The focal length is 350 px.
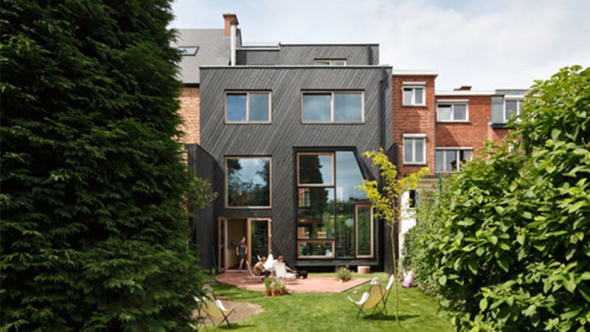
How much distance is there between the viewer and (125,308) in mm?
2904

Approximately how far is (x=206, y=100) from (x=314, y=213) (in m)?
7.02

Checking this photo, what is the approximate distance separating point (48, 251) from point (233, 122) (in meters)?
13.6

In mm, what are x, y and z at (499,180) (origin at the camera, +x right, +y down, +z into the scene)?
(1817, 128, 3150)

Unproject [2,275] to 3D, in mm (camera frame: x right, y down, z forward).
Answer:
(-2017, 755, 2447)

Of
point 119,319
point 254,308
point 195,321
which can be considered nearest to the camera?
point 119,319

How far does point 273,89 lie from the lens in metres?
16.2

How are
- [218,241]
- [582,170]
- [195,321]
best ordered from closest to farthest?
[582,170] → [195,321] → [218,241]

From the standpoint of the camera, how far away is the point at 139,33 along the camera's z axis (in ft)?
11.7

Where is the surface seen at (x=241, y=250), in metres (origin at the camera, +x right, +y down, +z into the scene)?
(-2.27, 3.58, 15.03)

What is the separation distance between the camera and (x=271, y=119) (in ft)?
52.7

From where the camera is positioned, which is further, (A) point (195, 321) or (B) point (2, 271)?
(A) point (195, 321)

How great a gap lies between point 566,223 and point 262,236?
13.9 m

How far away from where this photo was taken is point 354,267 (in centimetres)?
1535

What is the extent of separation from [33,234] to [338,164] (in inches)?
537

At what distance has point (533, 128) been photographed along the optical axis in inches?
117

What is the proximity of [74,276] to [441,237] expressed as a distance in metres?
3.07

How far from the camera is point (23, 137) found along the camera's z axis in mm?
2660

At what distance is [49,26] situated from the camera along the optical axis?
271 cm

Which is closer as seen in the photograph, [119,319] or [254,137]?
[119,319]

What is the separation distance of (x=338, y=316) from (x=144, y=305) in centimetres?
587

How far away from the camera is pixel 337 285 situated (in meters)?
11.9

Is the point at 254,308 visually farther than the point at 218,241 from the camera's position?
No
